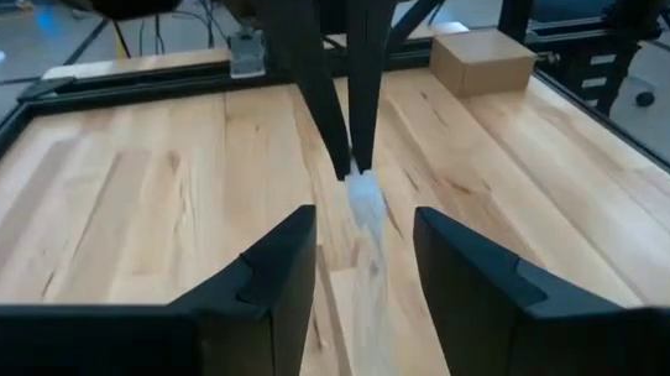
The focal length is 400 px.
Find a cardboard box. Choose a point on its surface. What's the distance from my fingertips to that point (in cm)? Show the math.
Where the fingertips would meet: pixel (370, 227), depth ≈ 11.0 cm
Cardboard box: pixel (480, 64), depth ≈ 52.4 cm
Ahead = object depth - fingertip depth = 52.4 - 11.0 = 41.4 cm
Right of the fingertips ≈ 18.2 cm
Down from the fingertips ≈ -14.0 cm
Distance = √(ahead² + right² + down²) = √(41.4² + 18.2² + (-14.0)²) = 47.3 cm
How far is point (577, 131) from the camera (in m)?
0.472
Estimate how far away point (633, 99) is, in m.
1.833
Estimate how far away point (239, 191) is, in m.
0.413
